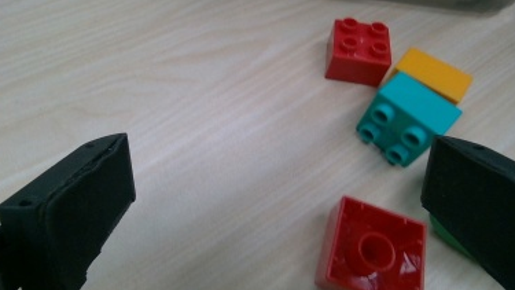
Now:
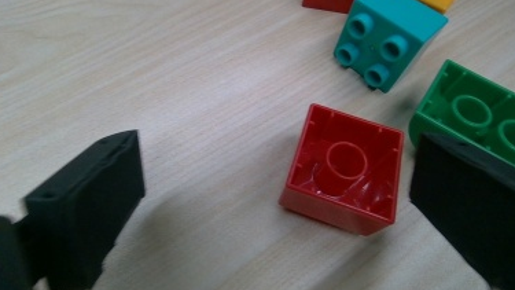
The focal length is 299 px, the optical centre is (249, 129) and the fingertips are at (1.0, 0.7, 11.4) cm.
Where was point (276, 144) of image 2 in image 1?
[308, 222]
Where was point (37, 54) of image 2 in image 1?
[91, 132]
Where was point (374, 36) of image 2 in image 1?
[395, 124]
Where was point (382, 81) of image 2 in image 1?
[402, 161]
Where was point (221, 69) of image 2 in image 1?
[255, 145]
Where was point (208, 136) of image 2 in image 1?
[248, 214]
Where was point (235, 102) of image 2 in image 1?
[270, 179]
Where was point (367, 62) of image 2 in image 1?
[388, 140]
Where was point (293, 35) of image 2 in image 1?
[318, 108]
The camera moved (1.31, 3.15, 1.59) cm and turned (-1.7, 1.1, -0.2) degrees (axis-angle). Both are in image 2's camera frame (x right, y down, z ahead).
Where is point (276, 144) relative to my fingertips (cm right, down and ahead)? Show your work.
Same point in image 1: (308, 222)
Lens distortion: small
Without the rotation = (308, 222) rotated by (1.7, -1.1, 0.2) degrees = (301, 212)
Shift in y = 212 - 144 = 68 px
Pixels from centre = 212 - 129 = 83 px
Depth = (focal length × move down - pixels from centre × move ahead) / shift = (299 × 3.15 - 83 × 1.59) / 68 = (941.85 - 131.97) / 68 = 809.88 / 68 = 11.9 cm
Right of the camera = (x - centre x) × depth / focal length = (276 - 249) × 11.9 / 299 = 1.1 cm
Down from the camera = (y - centre y) × depth / focal length = (144 - 129) × 11.9 / 299 = 0.6 cm
From the fingertips = (right, down, depth) - fingertips = (1.1, 0.6, 11.9) - (1.0, 0.7, 11.4) = (0.1, -0.1, 0.5) cm
Between the fingers? maybe
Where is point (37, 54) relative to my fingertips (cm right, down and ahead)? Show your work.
Same point in image 1: (91, 132)
Lens distortion: small
Without the rotation = (91, 132) rotated by (1.7, -1.1, 0.2) degrees = (84, 123)
Shift in y = 123 - 54 = 69 px
Pixels from centre = 123 - 129 = -6 px
Depth = (focal length × move down - pixels from centre × move ahead) / shift = (299 × 3.15 - (-6) × 1.59) / 69 = (941.85 - (-9.54)) / 69 = 951.39 / 69 = 13.8 cm
Right of the camera = (x - centre x) × depth / focal length = (37 - 249) × 13.8 / 299 = -9.8 cm
Down from the camera = (y - centre y) × depth / focal length = (54 - 129) × 13.8 / 299 = -3.5 cm
From the fingertips = (right, down, depth) - fingertips = (-9.8, -3.5, 13.8) - (1.0, 0.7, 11.4) = (-10.8, -4.2, 2.4) cm
Between the fingers? no
